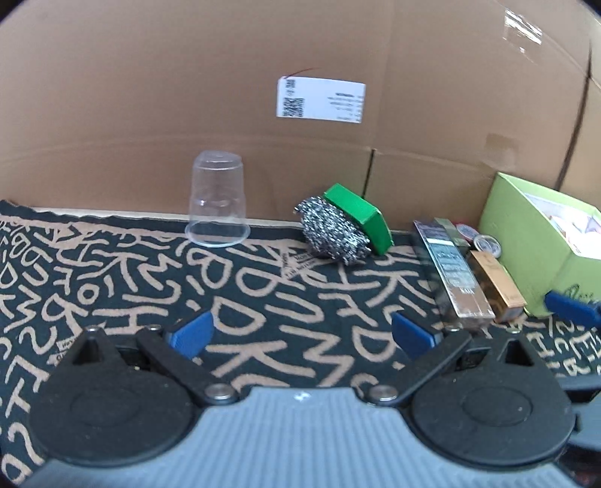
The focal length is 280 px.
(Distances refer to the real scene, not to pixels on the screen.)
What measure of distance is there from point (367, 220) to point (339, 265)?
0.156ft

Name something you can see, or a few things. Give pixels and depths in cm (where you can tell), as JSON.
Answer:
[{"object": "steel wool scourer", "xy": [332, 233], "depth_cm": 23.5}, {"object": "green carton", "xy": [361, 218], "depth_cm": 23.1}, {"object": "table", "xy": [113, 285], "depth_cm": 18.8}, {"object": "cardboard wall", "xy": [188, 94], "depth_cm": 21.5}, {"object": "clear plastic cup", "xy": [218, 203]}]

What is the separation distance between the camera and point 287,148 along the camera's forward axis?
25.5cm

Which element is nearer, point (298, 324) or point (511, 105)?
point (298, 324)

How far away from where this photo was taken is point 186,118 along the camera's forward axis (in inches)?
9.01

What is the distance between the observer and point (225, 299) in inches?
7.76

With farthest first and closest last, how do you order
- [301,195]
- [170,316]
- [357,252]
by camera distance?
[301,195] → [357,252] → [170,316]

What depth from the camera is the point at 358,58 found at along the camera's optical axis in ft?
0.67

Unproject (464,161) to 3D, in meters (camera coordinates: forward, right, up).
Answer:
(0.269, 0.181, 0.098)

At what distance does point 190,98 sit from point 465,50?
0.28 metres

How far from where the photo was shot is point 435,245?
0.848 ft

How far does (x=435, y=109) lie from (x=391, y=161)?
0.244 feet

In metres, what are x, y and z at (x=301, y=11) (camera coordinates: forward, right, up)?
(0.177, -0.003, 0.204)

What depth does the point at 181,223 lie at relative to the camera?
0.28m

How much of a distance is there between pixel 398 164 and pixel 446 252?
0.10m

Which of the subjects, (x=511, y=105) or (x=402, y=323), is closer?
(x=402, y=323)

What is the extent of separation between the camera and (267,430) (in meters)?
0.05

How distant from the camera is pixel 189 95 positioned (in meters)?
0.22
